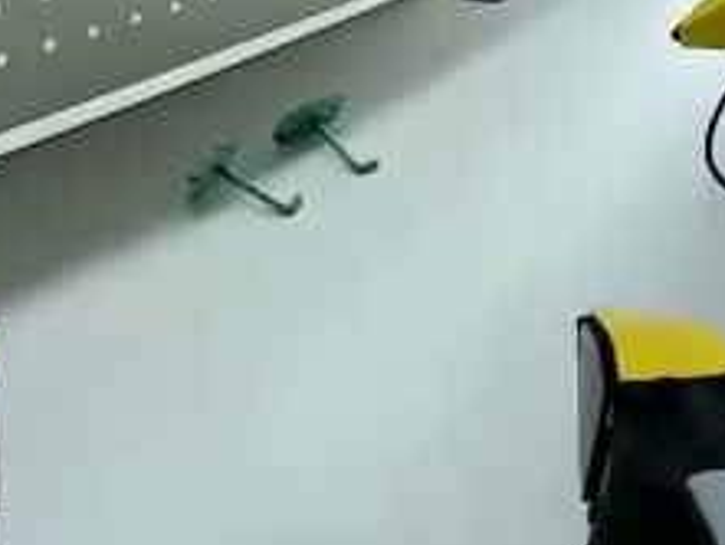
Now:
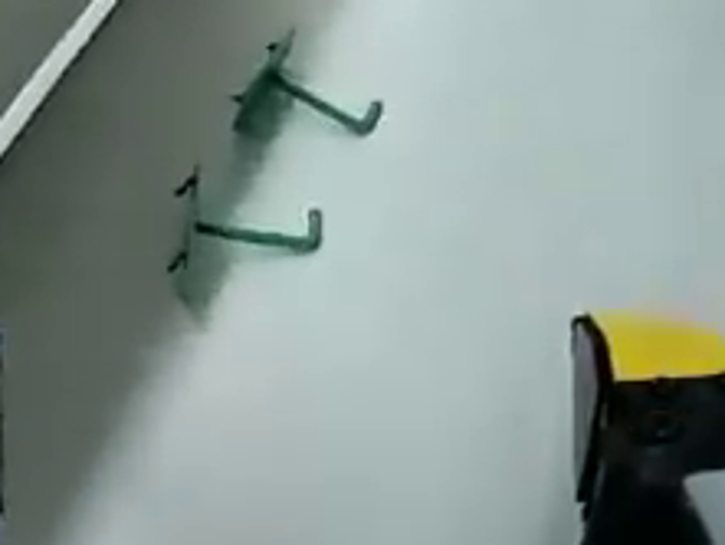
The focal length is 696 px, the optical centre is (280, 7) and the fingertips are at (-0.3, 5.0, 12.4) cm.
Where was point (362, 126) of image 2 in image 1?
[360, 169]
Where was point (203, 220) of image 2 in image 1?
[226, 168]
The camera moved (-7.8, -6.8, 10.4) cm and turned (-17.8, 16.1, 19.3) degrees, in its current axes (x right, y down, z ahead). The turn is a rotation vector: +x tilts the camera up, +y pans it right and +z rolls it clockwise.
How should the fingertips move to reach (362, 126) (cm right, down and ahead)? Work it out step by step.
Same point in image 1: (360, 169)
Lens distortion: small
Without the rotation = (360, 169) rotated by (17.8, -16.1, -19.3) degrees = (178, -49)
Disparity in x = 178 - 362 = -184 px
Pixels from centre = 178 - 280 = -102 px
Depth = (focal length · move right - pixels from centre · move ahead) / disparity = (696 · (-7.8) - (-102) · 10.4) / (-184) = (-5428.8 - (-1060.8)) / (-184) = -4368 / (-184) = 23.7 cm
Right of the camera = (x - centre x) · depth / focal length = (362 - 280) · 23.7 / 696 = 2.8 cm
Down from the camera = (y - centre y) · depth / focal length = (126 - 7) · 23.7 / 696 = 4.1 cm
From the fingertips = (right, down, depth) - fingertips = (2.8, 4.1, 23.7) - (-0.3, 5.0, 12.4) = (3.1, -0.9, 11.3) cm
Between the fingers? no
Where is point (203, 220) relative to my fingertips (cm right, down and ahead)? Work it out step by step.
Same point in image 1: (226, 168)
Lens distortion: small
Without the rotation = (226, 168) rotated by (17.8, -16.1, -19.3) degrees = (49, -3)
Disparity in y = -3 - 220 = -223 px
Pixels from centre = -3 - 7 = -10 px
Depth = (focal length · move down - pixels from centre · move ahead) / disparity = (696 · (-6.8) - (-10) · 10.4) / (-223) = (-4732.8 - (-104)) / (-223) = -4628.8 / (-223) = 20.8 cm
Right of the camera ≈ -2.4 cm
Down from the camera ≈ 6.6 cm
From the fingertips = (right, down, depth) - fingertips = (-2.4, 6.6, 20.8) - (-0.3, 5.0, 12.4) = (-2.1, 1.6, 8.4) cm
Between the fingers? no
